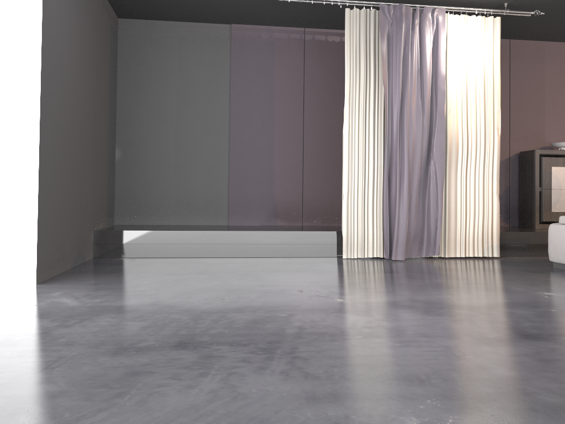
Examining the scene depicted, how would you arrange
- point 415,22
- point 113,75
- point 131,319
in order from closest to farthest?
point 131,319, point 415,22, point 113,75

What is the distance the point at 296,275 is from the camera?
427 cm

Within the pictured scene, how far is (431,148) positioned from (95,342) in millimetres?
4387

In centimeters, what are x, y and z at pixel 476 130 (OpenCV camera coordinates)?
(228, -68, 574)

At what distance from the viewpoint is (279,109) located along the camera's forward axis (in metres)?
6.61

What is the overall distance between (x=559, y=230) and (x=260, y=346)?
3892 millimetres

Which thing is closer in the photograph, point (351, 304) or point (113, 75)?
point (351, 304)

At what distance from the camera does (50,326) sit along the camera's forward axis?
2.53 metres

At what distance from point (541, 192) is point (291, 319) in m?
5.29

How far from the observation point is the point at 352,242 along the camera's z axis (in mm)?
5501

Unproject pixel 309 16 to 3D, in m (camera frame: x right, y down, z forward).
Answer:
(0.35, -2.19, 6.24)

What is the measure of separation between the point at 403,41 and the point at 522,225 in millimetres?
3289

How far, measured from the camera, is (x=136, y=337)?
2351 millimetres

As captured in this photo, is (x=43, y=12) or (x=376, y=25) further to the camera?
(x=376, y=25)

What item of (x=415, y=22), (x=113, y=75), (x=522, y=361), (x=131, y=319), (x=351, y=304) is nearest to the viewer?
(x=522, y=361)

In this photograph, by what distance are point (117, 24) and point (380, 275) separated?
4.67m

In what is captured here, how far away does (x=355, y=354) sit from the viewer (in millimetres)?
2125

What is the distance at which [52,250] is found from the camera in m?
4.03

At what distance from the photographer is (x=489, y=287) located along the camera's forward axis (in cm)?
379

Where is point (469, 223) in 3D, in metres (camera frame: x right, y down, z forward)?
(2.18, 0.41, 5.70)

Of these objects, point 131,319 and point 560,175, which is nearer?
point 131,319

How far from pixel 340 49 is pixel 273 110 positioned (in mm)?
1256

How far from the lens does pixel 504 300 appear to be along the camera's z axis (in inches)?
130
